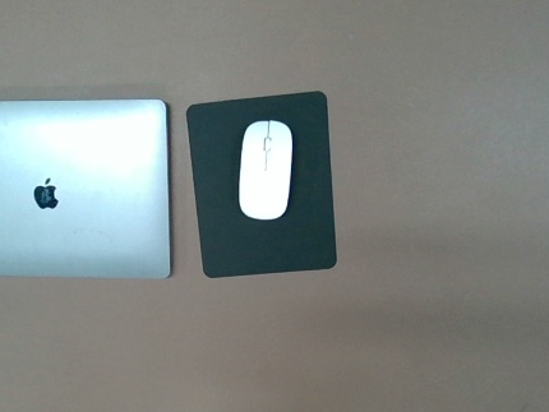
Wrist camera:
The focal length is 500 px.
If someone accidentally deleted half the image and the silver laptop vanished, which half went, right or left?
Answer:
Left.
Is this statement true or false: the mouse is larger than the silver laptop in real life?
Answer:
False.
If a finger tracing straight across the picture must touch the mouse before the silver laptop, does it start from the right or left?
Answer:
Right.
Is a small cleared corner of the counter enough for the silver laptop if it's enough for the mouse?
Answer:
No.
